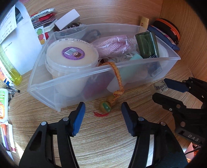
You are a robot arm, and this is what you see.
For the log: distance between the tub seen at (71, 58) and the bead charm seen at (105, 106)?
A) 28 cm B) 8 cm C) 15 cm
B)
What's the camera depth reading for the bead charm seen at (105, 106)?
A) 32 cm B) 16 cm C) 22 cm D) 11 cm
D)
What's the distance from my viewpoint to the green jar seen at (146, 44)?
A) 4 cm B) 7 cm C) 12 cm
C)
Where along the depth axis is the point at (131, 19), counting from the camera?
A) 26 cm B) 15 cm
A)
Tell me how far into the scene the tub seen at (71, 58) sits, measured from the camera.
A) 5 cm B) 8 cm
B)
